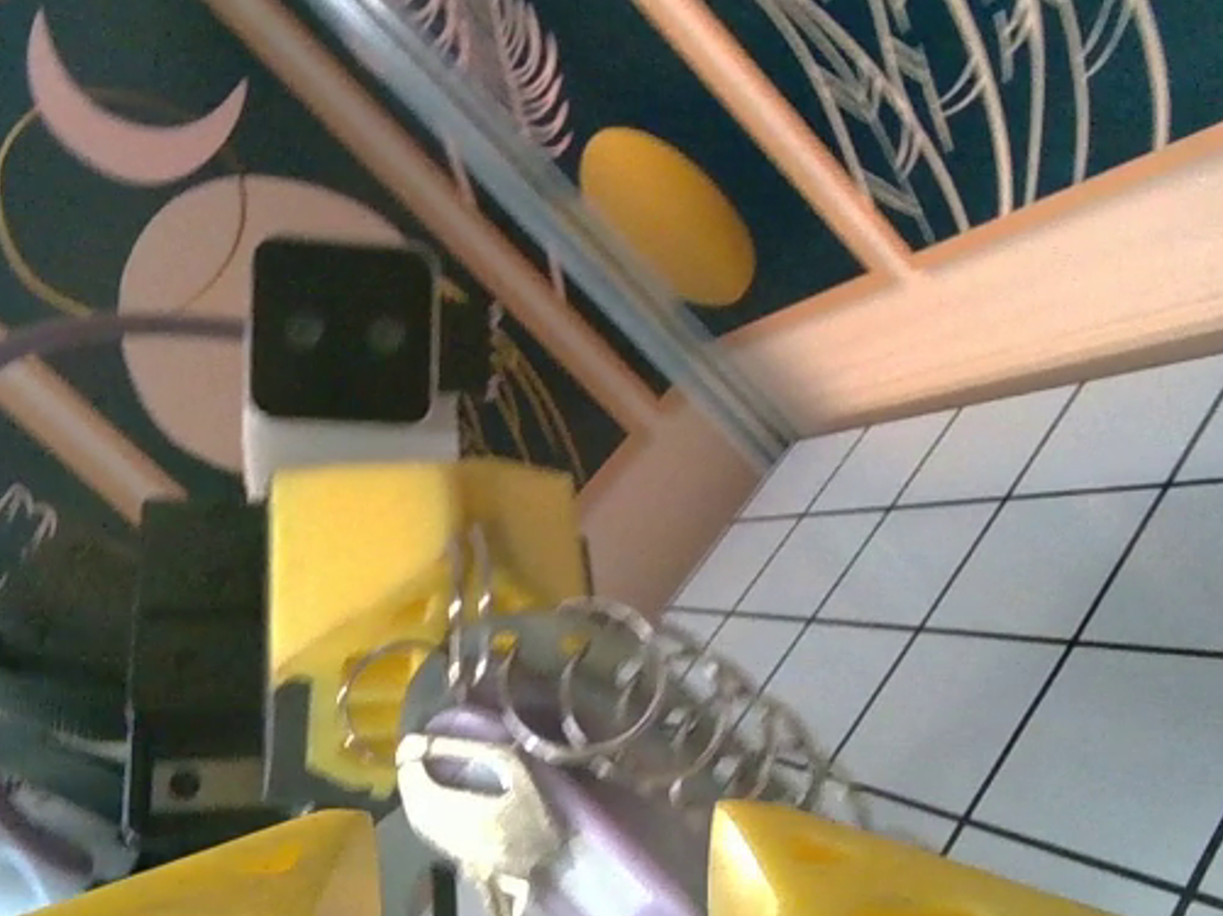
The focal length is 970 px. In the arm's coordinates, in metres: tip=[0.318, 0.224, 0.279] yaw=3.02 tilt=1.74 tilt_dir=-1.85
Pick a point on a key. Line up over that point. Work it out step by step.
Key: pixel (482, 817)
Spot straight below the gripper: below the picture
Offset right in the picture ≈ -0.017 m
Offset up in the picture ≈ 0.035 m
Picture right, in the arm's axes = (cos(yaw), sin(yaw)) = (cos(3.02), sin(3.02)) = (-0.993, 0.121)
Picture up, in the arm's axes = (-sin(yaw), cos(yaw)) = (-0.121, -0.993)
Move = offset right × picture right + offset up × picture up = -0.017 × (-0.993, 0.121) + 0.035 × (-0.121, -0.993) = (0.013, -0.037) m
Goal = tip + move = (0.318, 0.224) + (0.013, -0.037) = (0.331, 0.187) m
Distance to move = √(0.013² + (-0.037)²) = 0.039 m
Lined up before moving (within 0.02 m)? 0.039 ≥ 0.02, so no
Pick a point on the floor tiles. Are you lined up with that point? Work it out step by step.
Floor tiles: pixel (1133, 709)
Spot straight below the gripper: below the picture
Offset right in the picture ≈ 0.098 m
Offset up in the picture ≈ 0.280 m
Picture right, in the arm's axes = (cos(yaw), sin(yaw)) = (cos(3.02), sin(3.02)) = (-0.993, 0.121)
Picture up, in the arm's axes = (-sin(yaw), cos(yaw)) = (-0.121, -0.993)
Move = offset right × picture right + offset up × picture up = 0.098 × (-0.993, 0.121) + 0.280 × (-0.121, -0.993) = (-0.131, -0.266) m
Goal = tip + move = (0.318, 0.224) + (-0.131, -0.266) = (0.187, -0.042) m
Distance to move = √((-0.131)² + (-0.266)²) = 0.297 m
Lined up (within 0.02 m)? 0.297 ≥ 0.02, so no
